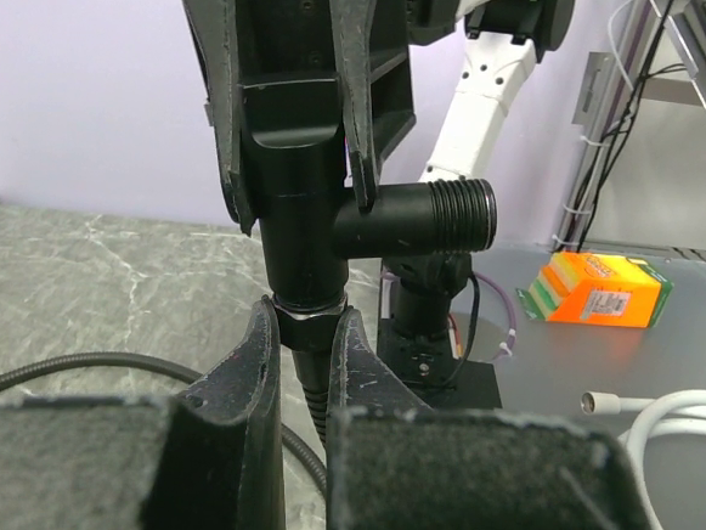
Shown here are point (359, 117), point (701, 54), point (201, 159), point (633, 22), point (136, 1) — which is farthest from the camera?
point (201, 159)

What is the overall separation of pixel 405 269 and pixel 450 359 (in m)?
0.114

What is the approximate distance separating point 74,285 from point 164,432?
26.43 inches

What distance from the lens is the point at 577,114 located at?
728 millimetres

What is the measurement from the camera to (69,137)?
30.98 inches

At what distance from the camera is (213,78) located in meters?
0.124

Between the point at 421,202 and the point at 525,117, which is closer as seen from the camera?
the point at 421,202

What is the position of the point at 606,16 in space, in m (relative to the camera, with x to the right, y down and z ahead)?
(0.357, -0.349, 0.670)

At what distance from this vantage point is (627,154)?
81.2cm

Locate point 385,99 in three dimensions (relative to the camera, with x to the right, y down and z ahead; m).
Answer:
(0.012, -0.060, 0.172)

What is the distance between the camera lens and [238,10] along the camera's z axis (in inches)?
5.23

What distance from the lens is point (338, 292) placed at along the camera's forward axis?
0.436ft

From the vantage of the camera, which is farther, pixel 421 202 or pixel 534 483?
pixel 421 202

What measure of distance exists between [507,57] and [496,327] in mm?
309

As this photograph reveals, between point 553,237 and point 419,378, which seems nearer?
point 419,378

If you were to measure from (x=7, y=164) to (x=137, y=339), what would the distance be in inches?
21.65

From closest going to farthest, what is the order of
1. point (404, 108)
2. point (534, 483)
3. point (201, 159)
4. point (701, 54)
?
point (534, 483) < point (404, 108) < point (701, 54) < point (201, 159)

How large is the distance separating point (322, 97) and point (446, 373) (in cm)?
43.1

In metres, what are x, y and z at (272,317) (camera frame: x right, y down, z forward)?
(-0.021, 0.014, 0.124)

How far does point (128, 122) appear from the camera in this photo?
76.6 centimetres

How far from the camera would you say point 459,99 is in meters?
0.473

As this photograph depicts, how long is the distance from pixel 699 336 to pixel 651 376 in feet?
0.450

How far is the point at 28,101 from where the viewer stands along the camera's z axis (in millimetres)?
762
